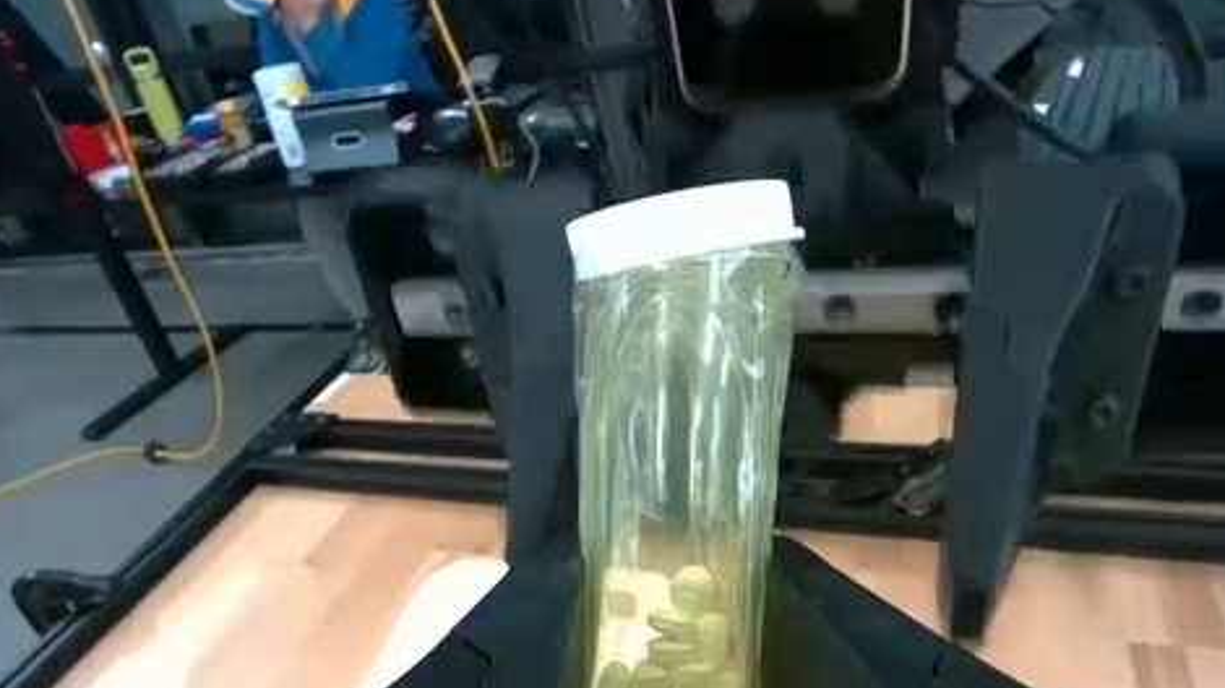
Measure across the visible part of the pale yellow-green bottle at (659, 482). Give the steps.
Real span ≈ 2.3 cm
Edge pixels: (579, 484), (777, 480)
Span in the image = √((777 − 579)² + (484 − 480)²) = 198 px
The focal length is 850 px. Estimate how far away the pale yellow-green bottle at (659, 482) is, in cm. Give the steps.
Distance = focal length × real span ÷ span in the image = 850 × 2.3 ÷ 198 = 9.9 cm
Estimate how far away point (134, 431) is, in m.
2.854
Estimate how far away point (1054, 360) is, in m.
0.124
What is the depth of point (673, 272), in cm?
9.3
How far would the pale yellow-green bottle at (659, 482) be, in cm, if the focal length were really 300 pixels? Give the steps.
Distance = focal length × real span ÷ span in the image = 300 × 2.3 ÷ 198 = 3.5 cm
